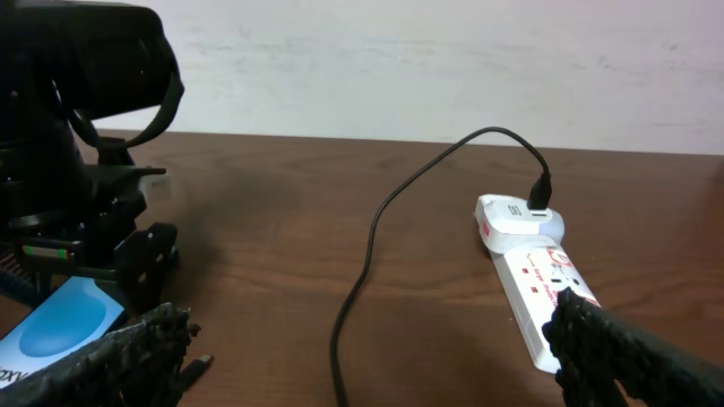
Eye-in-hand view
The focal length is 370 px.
remaining gripper advance to the white adapter near (515, 215)	241 millimetres.
sideways alignment to the white adapter near (515, 215)	Right: 147 millimetres.
